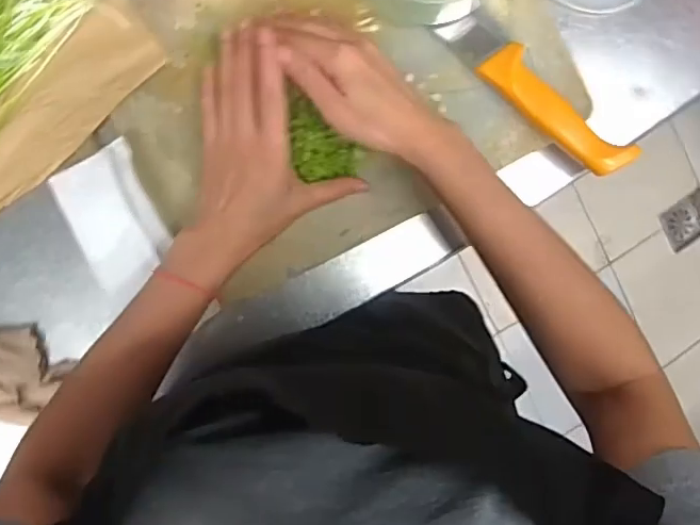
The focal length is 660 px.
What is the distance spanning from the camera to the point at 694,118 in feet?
4.57

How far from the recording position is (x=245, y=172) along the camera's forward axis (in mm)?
445

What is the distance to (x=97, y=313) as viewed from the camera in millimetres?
515

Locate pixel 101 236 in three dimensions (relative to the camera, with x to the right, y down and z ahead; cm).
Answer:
(-18.9, -1.6, 47.6)

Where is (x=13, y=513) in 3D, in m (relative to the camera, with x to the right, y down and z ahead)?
(-0.199, 0.160, 0.339)

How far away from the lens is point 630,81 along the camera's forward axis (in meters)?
0.52

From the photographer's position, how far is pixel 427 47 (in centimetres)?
48.5

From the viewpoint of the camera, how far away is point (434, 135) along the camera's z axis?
0.41 metres

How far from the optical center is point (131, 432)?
0.27 meters

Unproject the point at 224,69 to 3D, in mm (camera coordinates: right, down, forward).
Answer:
(-90, -137, 449)

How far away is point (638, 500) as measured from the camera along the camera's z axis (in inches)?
9.89

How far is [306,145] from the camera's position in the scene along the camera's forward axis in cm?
46.4
